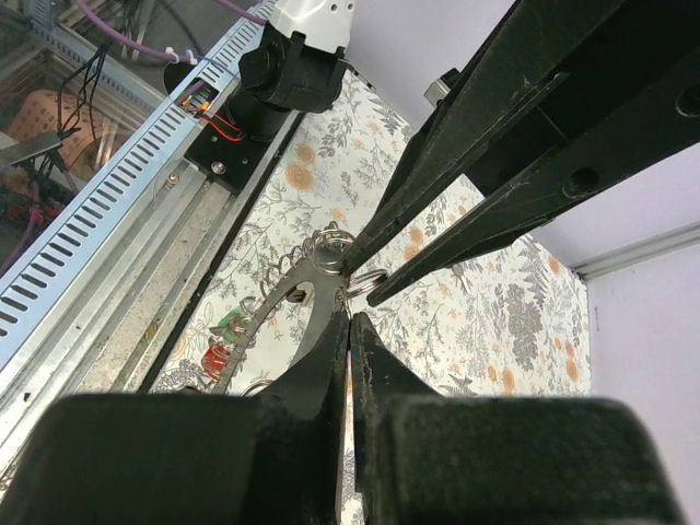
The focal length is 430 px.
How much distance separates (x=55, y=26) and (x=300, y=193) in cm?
77.0

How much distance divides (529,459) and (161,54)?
546 mm

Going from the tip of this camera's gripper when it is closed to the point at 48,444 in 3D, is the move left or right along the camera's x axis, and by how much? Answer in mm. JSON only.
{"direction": "left", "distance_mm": 23}

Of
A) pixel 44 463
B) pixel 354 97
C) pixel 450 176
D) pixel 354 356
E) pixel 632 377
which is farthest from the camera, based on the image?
pixel 632 377

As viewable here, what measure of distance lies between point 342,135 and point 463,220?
1.662 ft

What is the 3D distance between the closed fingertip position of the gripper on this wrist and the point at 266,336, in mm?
308

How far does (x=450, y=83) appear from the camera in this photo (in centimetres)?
18.0

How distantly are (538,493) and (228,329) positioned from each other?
0.403 meters

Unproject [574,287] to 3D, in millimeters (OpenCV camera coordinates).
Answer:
(462, 41, 891)

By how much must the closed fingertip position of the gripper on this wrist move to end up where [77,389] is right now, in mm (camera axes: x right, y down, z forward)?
(-214, 77, 180)

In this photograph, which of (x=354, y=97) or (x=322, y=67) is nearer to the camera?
(x=322, y=67)

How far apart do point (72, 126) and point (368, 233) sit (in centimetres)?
71.8

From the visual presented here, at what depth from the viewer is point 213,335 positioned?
15.74 inches

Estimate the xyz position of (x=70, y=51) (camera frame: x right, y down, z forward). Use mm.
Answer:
(-595, -453, 889)

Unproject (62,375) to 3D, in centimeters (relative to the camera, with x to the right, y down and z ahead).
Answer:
(-22.4, 8.3, 32.6)

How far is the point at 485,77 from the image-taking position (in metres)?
0.124

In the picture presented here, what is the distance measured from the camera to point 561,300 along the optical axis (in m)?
0.840

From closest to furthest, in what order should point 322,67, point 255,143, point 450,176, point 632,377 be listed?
point 450,176, point 322,67, point 255,143, point 632,377

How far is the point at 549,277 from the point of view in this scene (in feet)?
2.756

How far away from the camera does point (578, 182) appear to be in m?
0.129

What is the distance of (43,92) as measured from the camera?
844 millimetres

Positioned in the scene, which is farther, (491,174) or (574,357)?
(574,357)

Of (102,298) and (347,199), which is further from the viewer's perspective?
(347,199)

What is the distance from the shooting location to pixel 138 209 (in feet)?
1.325

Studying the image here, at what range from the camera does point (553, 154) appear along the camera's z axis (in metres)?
0.129

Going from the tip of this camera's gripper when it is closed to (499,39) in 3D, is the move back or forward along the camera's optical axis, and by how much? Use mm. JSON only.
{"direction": "back", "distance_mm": 31}

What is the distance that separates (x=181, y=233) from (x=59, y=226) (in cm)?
10.1
